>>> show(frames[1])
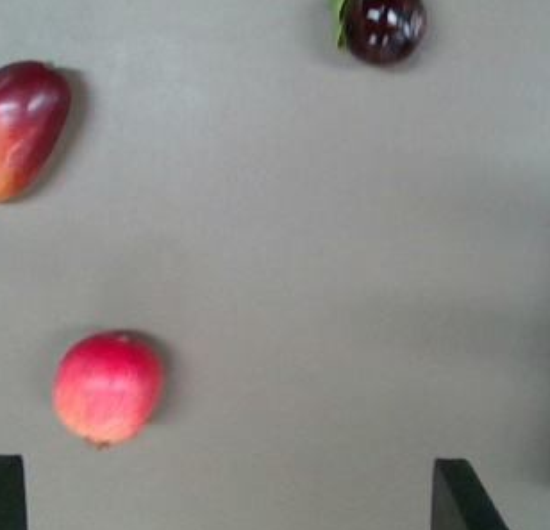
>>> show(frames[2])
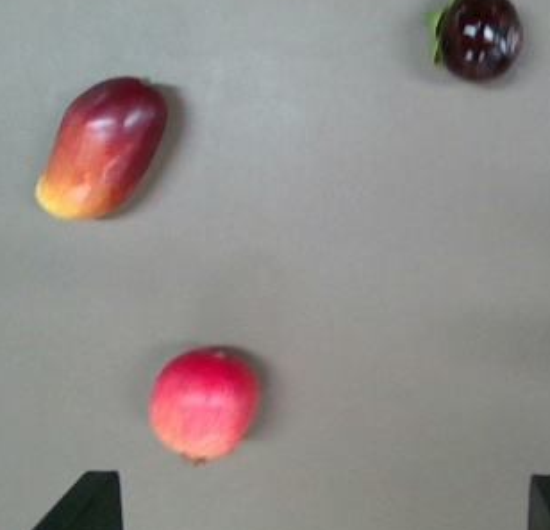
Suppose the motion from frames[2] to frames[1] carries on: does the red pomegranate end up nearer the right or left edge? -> left
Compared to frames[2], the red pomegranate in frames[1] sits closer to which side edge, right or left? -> left
